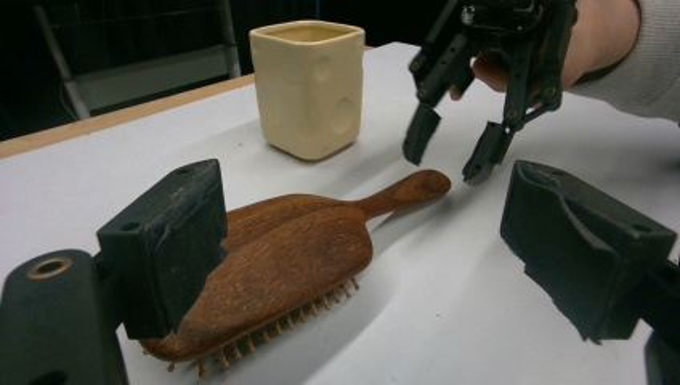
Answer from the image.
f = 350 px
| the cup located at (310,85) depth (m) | 0.284 |
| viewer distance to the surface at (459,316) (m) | 0.201 |
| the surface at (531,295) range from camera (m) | 0.213 |
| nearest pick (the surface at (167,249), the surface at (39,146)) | surface at (167,249) |
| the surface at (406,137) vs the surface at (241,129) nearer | surface at (406,137) |
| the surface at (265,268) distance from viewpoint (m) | 0.173 |
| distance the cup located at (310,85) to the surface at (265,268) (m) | 0.168 |
